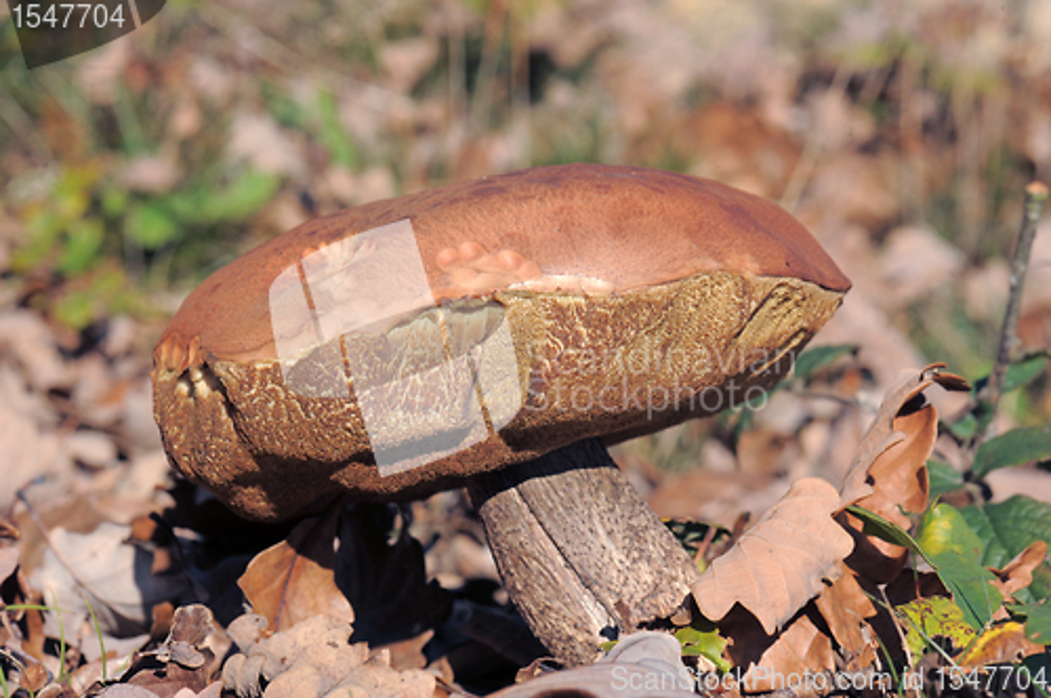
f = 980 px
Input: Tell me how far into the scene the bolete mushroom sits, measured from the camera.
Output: 206 millimeters
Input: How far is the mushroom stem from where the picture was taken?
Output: 246 millimeters
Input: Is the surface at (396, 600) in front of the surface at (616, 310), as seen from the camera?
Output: no
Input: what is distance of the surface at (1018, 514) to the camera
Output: 262 millimeters
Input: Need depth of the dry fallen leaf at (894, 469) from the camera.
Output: 259 millimeters
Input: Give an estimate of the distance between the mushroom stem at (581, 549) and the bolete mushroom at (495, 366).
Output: 65 millimeters
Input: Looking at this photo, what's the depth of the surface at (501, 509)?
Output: 253 millimeters
